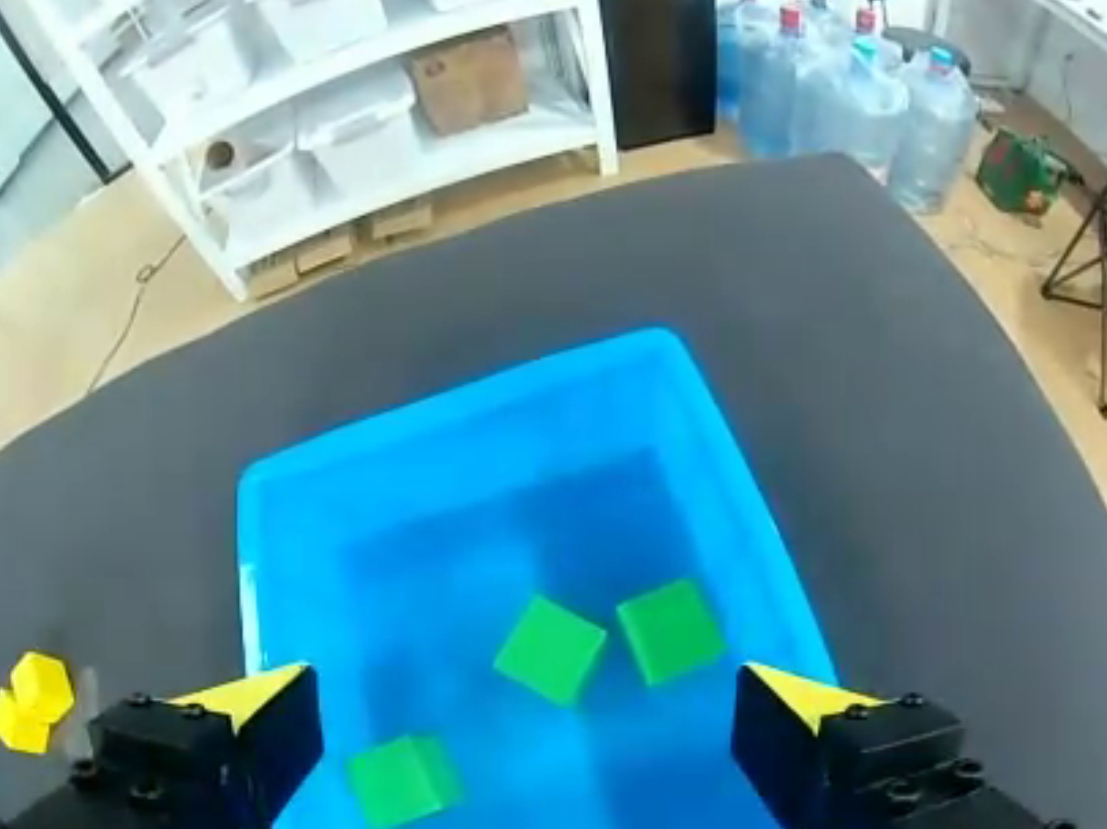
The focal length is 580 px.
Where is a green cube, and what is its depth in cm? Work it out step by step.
Position in the image: (549, 653)
Endpoints: (513, 631), (590, 672)
Size in pixels = √((590 − 513)² + (672 − 631)²) = 87 px
True size ≈ 3.0 cm
Depth = focal length × true size ÷ size in pixels = 580 × 3.0 ÷ 87 = 20.0 cm
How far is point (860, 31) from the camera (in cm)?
101.2
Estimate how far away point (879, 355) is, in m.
0.258
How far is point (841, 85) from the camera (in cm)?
94.3
